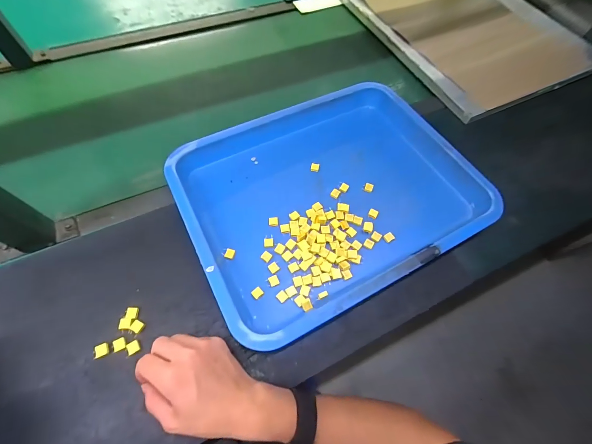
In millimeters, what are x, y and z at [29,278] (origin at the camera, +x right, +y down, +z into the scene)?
(-367, 77, 395)

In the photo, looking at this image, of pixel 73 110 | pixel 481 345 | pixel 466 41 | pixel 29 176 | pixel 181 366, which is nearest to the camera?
pixel 181 366

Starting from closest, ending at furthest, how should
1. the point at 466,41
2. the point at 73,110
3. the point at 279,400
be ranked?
the point at 279,400
the point at 73,110
the point at 466,41

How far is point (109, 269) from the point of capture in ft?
1.324

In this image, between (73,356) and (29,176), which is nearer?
(73,356)

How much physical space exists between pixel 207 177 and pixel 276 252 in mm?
171

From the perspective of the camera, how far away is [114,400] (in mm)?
328

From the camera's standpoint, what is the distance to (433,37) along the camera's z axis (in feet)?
2.105

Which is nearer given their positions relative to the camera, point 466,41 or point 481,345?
point 466,41

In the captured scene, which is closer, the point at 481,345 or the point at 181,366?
the point at 181,366

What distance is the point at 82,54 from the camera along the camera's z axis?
614mm

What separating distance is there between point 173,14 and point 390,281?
76.3 cm

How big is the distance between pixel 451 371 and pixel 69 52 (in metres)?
1.580

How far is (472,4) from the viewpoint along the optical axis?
66.5cm

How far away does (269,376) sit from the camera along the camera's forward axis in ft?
1.133

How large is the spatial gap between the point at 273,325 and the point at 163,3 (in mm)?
787

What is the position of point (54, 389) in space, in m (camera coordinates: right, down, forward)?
(-0.278, 0.193, 0.330)

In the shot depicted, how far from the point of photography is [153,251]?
421 millimetres

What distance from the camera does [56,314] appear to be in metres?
0.370

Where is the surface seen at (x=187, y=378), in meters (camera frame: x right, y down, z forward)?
(-0.107, 0.154, 0.281)

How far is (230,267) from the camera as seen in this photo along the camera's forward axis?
403 millimetres

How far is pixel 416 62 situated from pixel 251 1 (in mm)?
437

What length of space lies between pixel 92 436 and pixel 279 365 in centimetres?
21.3
